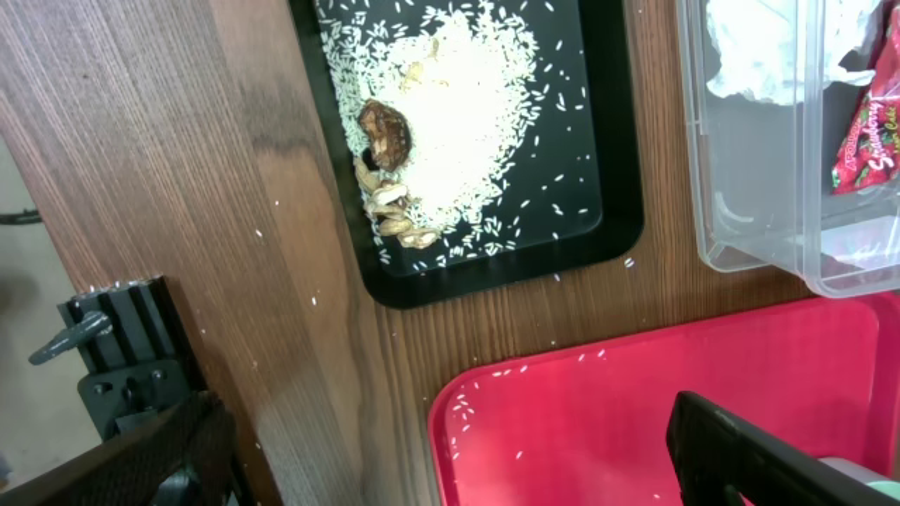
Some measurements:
**For the red tray @ 549,422, give the up-or-down offset from the gripper's boresight in the wrist image. Give it in inches. Answer in a sentence.**
The up/down offset of the red tray @ 549,422 from the tool axis, in the gripper frame, is 8.7in down.

**The red tray @ 549,422, relative to the gripper: left side or right side? Answer in a sentence.**
Horizontally, the red tray @ 549,422 is offset from the gripper to the right.

**Where's the black tray @ 598,236 relative to the claw, left or right? Answer in a sentence.**
Relative to my fingers, the black tray @ 598,236 is on my right.

**How far is the red tray @ 549,422 beyond where the jaws currently end, along the gripper axis, in inches? Answer in a sentence.**
In the pointing direction, the distance still to close between the jaws and the red tray @ 549,422 is 8.2in.

**How far in front of the tool tip does the black tray @ 598,236 sit along the gripper's axis, ignoring sideways offset, in inches? Answer in a sentence.**
Along where the gripper points, the separation between its tips and the black tray @ 598,236 is 9.4in.

